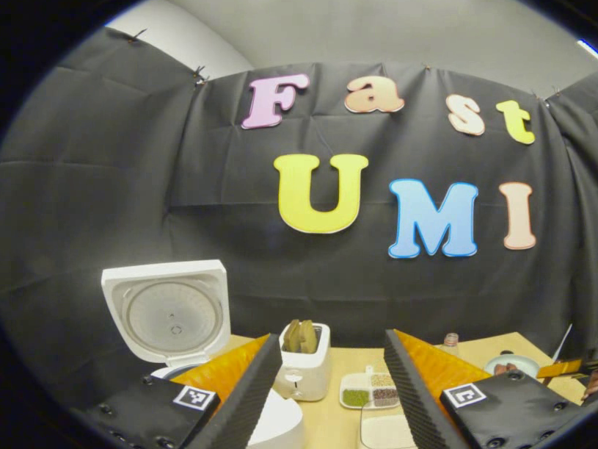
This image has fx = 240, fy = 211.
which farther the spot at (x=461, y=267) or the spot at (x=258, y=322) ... The spot at (x=258, y=322).
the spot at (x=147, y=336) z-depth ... 354 millimetres.
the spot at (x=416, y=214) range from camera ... 773 millimetres.
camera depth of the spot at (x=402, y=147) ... 794 millimetres.
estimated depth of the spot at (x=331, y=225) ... 854 millimetres.
